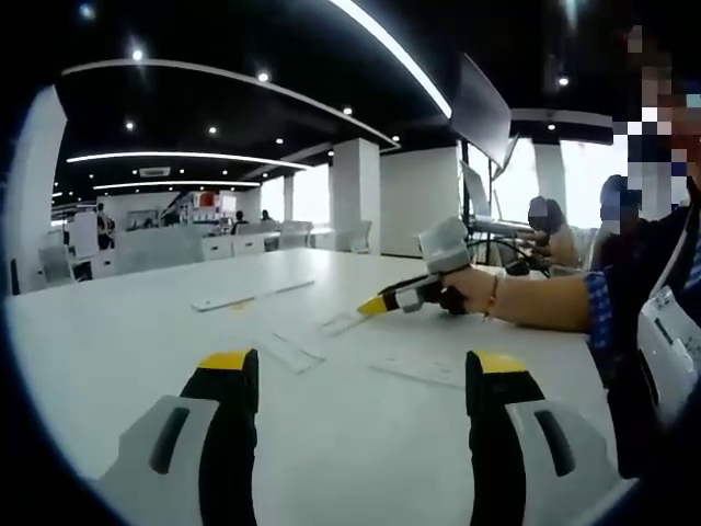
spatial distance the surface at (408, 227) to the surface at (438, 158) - 1.69 metres.
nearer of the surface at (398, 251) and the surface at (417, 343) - The surface at (417, 343).
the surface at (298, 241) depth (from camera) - 3.03 metres.
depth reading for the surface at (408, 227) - 4.96 metres.
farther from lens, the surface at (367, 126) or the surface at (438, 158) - The surface at (438, 158).
